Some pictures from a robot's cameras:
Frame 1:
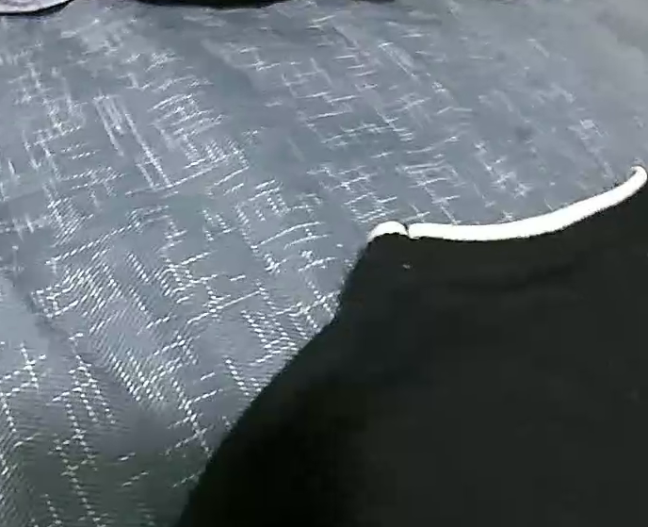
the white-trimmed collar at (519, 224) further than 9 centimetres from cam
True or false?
True
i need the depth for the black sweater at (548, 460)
15 centimetres
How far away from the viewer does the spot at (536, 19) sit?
37 centimetres
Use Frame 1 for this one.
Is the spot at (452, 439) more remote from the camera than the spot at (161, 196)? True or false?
False
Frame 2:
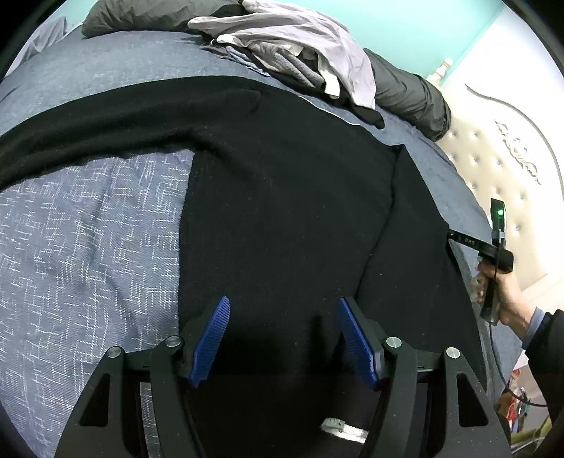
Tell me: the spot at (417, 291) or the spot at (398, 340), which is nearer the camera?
The spot at (398, 340)
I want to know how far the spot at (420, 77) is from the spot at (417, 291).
132 centimetres
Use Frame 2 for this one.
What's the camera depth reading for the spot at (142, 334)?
10 centimetres
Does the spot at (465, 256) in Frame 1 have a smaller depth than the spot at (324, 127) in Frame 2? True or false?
True
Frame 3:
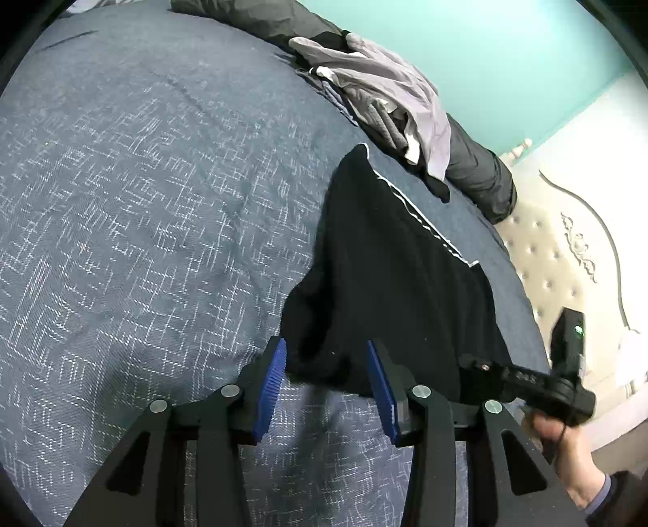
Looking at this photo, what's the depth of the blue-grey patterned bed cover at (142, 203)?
13 centimetres
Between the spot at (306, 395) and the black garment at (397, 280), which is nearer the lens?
The spot at (306, 395)
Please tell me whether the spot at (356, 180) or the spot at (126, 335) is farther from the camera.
The spot at (356, 180)
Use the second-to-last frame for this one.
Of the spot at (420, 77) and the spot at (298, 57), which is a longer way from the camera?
The spot at (420, 77)
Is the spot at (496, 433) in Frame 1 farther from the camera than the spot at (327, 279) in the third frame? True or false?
False
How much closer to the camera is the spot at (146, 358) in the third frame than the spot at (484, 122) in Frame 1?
17 centimetres
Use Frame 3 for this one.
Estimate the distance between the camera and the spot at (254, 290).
16 centimetres
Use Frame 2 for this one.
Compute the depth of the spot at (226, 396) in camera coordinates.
10 centimetres
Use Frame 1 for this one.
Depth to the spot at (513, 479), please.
14 centimetres
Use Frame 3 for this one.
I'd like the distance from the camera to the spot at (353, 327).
17 centimetres
